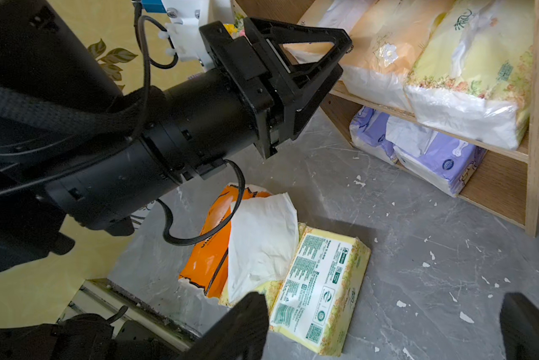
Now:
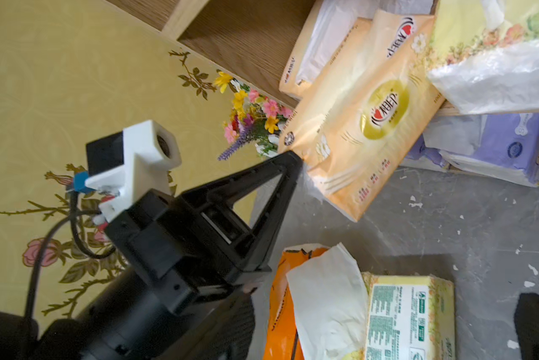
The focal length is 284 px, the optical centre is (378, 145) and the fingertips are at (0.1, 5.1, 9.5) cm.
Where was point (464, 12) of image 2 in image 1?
[440, 58]
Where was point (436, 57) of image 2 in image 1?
[414, 78]
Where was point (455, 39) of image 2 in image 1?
[429, 73]
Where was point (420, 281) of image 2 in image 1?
[347, 240]
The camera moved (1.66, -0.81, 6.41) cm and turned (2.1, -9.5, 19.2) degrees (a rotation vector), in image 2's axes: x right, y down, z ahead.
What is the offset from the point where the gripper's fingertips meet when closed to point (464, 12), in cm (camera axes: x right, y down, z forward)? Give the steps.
Match in image 1: (440, 58)
Lens distortion: small
Corrected for the turn = (440, 58) rotated by (-2.1, 9.5, -19.2) degrees = (458, 42)
Parallax in y = 42 − 12 = 30 px
Pixels from centre = 42 − 145 = -103 px
Depth = (focal length × move down − pixels from centre × move ahead) ÷ parallax = (284 × (-0.81) − (-103) × 6.41) ÷ 30 = (-230.04 − (-660.23)) ÷ 30 = 430.19 ÷ 30 = 14.3 cm
Right of the camera ≈ 4.3 cm
Down from the camera ≈ -6.2 cm
Offset = (right, down, depth) − fingertips = (4.3, -6.2, 14.3) − (0.1, 5.1, 9.5) = (4.2, -11.3, 4.8) cm
Between the fingers? no
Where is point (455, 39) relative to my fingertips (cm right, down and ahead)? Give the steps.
Match in image 1: (429, 73)
Lens distortion: small
Corrected for the turn = (429, 73) rotated by (-2.1, 9.5, -19.2) degrees = (452, 60)
Parallax in y = 60 − 39 = 21 px
Pixels from centre = 60 − 145 = -85 px
Depth = (focal length × move down − pixels from centre × move ahead) ÷ parallax = (284 × (-0.81) − (-85) × 6.41) ÷ 21 = (-230.04 − (-544.85)) ÷ 21 = 314.81 ÷ 21 = 15.0 cm
Right of the camera ≈ 4.0 cm
Down from the camera ≈ -5.2 cm
Offset = (right, down, depth) − fingertips = (4.0, -5.2, 15.0) − (0.1, 5.1, 9.5) = (3.9, -10.3, 5.5) cm
Between the fingers? no
